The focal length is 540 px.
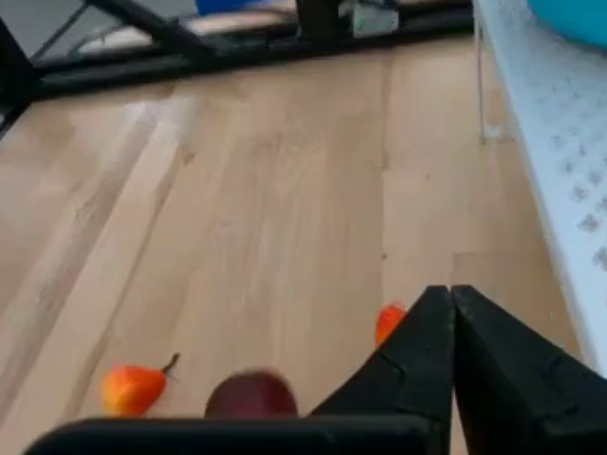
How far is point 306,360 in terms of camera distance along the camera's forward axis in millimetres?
333

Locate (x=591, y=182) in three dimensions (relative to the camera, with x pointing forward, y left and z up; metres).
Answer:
(0.188, -0.108, 0.017)

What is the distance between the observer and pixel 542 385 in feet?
0.201

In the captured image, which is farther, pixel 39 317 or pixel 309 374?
pixel 39 317

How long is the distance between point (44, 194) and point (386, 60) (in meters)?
0.358

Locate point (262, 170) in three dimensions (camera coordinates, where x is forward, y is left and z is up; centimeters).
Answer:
(48.3, 3.3, 5.0)

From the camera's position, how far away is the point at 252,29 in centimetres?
64.9

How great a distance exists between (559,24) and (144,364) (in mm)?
316

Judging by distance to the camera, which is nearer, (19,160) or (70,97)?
(19,160)

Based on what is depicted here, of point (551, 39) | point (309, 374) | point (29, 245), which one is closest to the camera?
point (551, 39)

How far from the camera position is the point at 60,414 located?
0.358 metres

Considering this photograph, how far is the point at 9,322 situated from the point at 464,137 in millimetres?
375

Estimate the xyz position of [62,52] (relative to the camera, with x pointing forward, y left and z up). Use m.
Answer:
(0.745, 0.304, 0.225)

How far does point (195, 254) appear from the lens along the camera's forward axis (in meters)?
0.428

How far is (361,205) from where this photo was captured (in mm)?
419

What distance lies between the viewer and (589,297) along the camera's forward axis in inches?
6.13

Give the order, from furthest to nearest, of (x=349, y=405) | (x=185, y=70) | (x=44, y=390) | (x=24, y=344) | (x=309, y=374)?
(x=185, y=70), (x=24, y=344), (x=44, y=390), (x=309, y=374), (x=349, y=405)

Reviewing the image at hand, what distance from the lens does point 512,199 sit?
1.243 ft

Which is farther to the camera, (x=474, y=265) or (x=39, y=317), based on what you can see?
(x=39, y=317)

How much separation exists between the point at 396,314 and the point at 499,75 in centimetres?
14.2

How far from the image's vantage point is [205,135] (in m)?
0.548

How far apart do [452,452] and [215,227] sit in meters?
0.254

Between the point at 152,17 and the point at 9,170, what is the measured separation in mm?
215
